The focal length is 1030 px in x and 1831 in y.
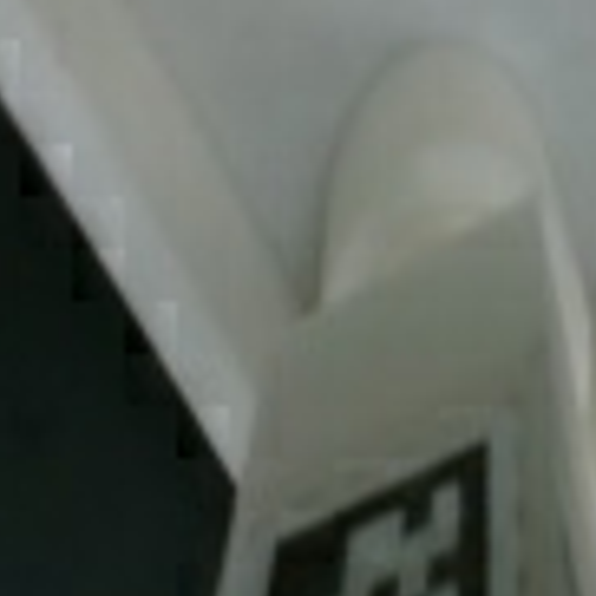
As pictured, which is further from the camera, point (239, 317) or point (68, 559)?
point (68, 559)

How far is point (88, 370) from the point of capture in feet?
0.525

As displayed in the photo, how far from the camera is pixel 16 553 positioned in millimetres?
168

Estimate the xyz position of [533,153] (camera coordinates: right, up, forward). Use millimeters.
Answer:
(32, 11, 139)

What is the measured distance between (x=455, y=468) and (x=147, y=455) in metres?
0.082

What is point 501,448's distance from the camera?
0.088 metres

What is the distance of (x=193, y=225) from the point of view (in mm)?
133

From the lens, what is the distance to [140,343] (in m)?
0.158

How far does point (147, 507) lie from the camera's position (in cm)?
16.5

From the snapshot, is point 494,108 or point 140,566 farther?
point 140,566

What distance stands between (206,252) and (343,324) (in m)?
0.027

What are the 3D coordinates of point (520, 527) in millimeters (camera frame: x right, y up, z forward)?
(18, -10, 81)

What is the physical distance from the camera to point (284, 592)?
0.089 meters

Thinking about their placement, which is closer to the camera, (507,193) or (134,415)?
(507,193)

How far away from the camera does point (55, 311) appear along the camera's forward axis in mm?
158

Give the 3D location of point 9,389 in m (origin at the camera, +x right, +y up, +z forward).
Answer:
(-0.043, -0.008, 0.161)

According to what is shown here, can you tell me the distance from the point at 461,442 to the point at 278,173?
6.5cm

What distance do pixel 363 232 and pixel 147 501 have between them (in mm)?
52

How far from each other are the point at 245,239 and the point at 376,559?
2.54 inches

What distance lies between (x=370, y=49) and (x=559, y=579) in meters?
0.076

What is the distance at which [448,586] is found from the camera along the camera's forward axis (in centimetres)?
8.1
